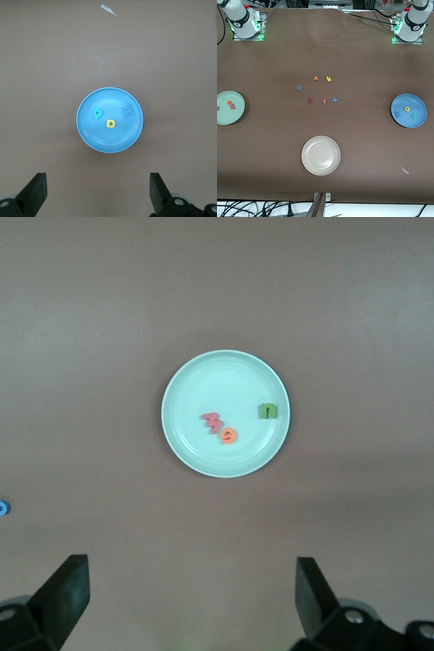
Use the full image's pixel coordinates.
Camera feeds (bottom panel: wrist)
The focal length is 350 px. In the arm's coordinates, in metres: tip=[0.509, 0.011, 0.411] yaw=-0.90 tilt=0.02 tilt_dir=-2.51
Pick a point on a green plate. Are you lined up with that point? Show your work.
Green plate: pixel (197, 390)
Where the gripper would land: (209, 440)
Error right in the picture: about -0.018 m
Error up in the picture: about 0.079 m
Picture right, in the arm's axes = (cos(yaw), sin(yaw)) = (cos(-0.90), sin(-0.90)) = (0.622, -0.783)
Picture up, in the arm's axes = (-sin(yaw), cos(yaw)) = (0.783, 0.622)
Move = error right * picture right + error up * picture up = -0.018 * (0.622, -0.783) + 0.079 * (0.783, 0.622) = (0.051, 0.063) m
Goal = tip + move = (0.509, 0.011) + (0.051, 0.063) = (0.560, 0.074) m
Distance to move = sqrt(0.051^2 + 0.063^2) = 0.081 m
Lined up (within 0.02 m)? 0.081 >= 0.02, so no
